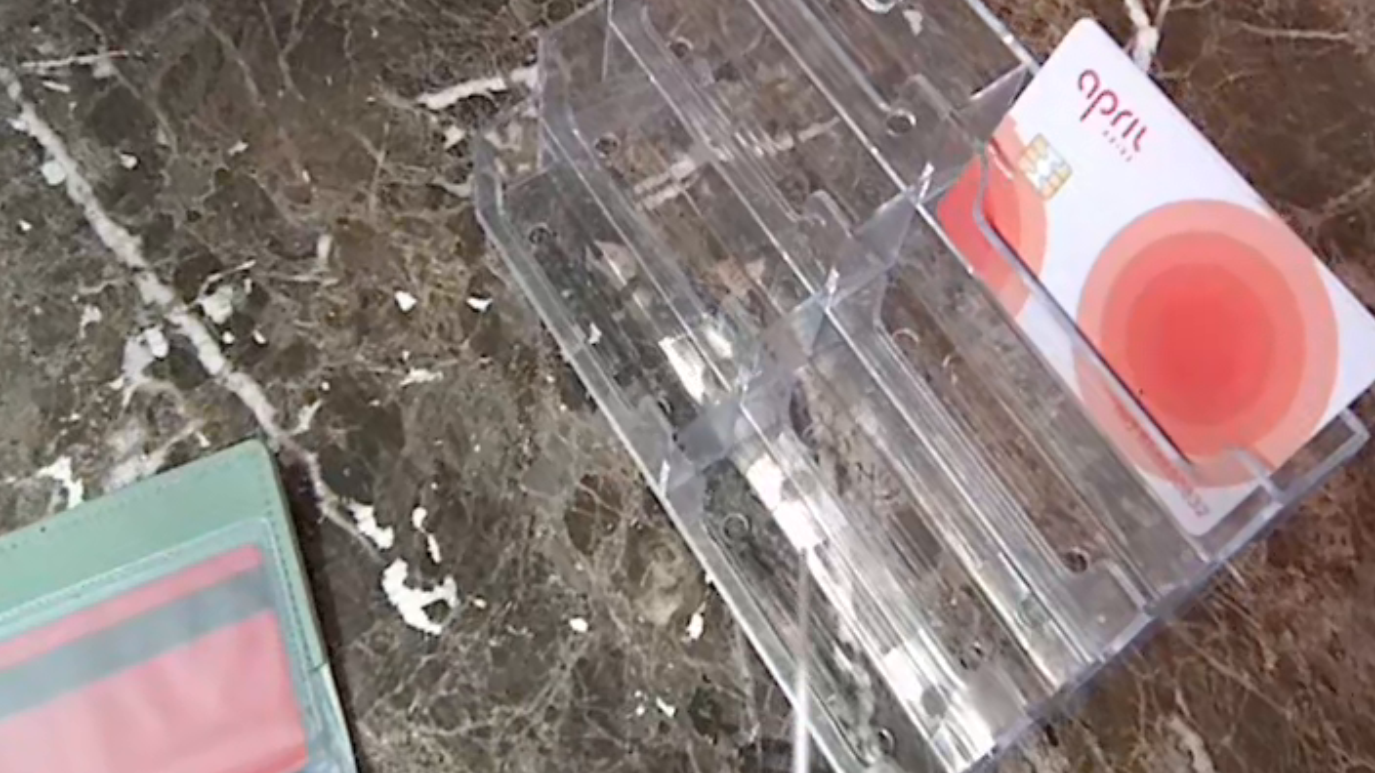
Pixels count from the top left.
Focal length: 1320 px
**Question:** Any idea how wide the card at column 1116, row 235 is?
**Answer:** 2.1 inches.

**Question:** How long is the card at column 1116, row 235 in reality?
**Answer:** 3.4 inches.

